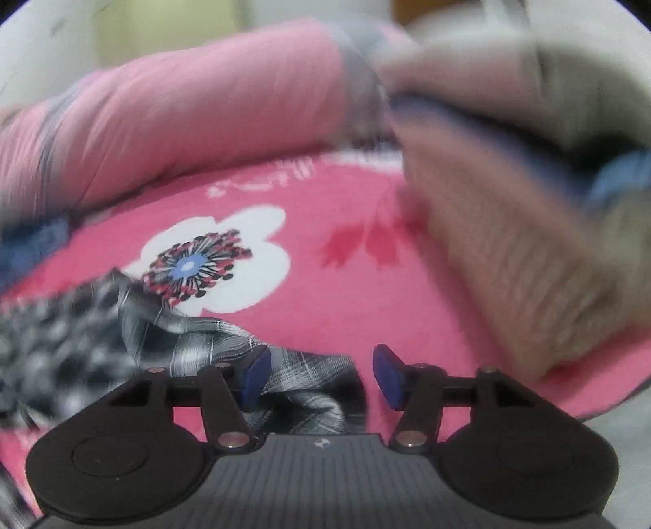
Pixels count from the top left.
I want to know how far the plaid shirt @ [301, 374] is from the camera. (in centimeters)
roughly 16.6 cm
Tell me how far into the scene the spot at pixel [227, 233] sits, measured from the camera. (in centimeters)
roughly 35.6 cm
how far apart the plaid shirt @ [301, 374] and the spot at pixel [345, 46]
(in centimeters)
roughly 53.6 cm
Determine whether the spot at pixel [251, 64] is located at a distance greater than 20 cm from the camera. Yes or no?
yes
